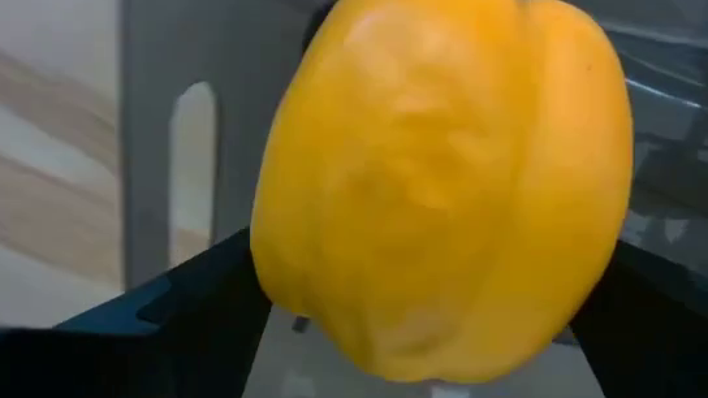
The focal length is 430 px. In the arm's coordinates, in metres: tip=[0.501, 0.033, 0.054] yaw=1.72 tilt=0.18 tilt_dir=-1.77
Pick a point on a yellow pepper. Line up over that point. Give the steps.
Yellow pepper: at (441, 195)
Where the gripper would land: (424, 243)
Offset right in the image ≈ 0.005 m
Offset up in the image ≈ 0.026 m
Image right, in the arm's axes = (cos(yaw), sin(yaw)) = (cos(1.72), sin(1.72)) = (-0.149, 0.989)
Image up, in the arm's axes = (-sin(yaw), cos(yaw)) = (-0.989, -0.149)
Move = offset right · image right + offset up · image up = 0.005 · (-0.149, 0.989) + 0.026 · (-0.989, -0.149) = (-0.026, 0.001) m
New position = tip + move = (0.501, 0.033) + (-0.026, 0.001) = (0.475, 0.034) m
Distance to move = √((-0.026)² + 0.001²) = 0.026 m
Lined up already (within 0.02 m)? 0.026 ≥ 0.02, so no
